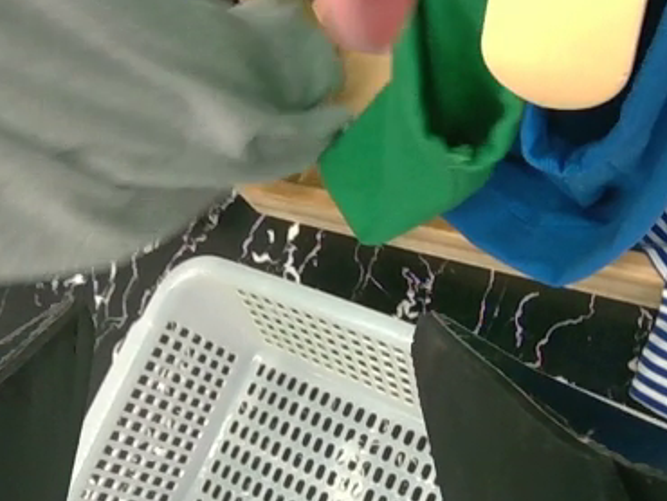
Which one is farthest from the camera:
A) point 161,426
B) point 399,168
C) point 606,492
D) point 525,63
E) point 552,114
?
point 161,426

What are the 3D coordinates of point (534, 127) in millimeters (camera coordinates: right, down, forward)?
(69, -43, 254)

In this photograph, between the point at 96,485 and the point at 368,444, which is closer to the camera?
the point at 96,485

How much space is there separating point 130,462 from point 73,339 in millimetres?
378

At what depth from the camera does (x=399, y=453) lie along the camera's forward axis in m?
0.49

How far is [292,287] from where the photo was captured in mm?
448

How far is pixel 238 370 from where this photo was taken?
1.770ft

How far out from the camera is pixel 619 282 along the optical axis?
46.3 cm

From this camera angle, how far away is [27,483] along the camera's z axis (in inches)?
4.27

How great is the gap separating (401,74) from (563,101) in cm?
12.9

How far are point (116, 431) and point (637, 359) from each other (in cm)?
34.4

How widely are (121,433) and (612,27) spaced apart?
0.43m

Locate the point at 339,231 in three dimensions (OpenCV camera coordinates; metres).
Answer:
(0.004, -0.015, 0.568)

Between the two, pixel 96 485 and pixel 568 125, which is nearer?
pixel 568 125

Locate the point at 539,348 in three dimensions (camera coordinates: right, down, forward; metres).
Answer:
(0.138, 0.066, 0.497)

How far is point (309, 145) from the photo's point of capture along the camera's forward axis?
464 mm

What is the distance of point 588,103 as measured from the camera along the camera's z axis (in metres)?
0.13

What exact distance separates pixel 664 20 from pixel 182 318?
0.37 meters

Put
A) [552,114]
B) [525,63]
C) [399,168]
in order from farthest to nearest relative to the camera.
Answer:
[399,168] > [552,114] > [525,63]

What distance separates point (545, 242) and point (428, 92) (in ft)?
0.71

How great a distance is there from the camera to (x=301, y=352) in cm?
51.4

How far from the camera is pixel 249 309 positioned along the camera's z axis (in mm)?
495

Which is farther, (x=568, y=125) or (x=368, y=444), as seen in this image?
(x=368, y=444)
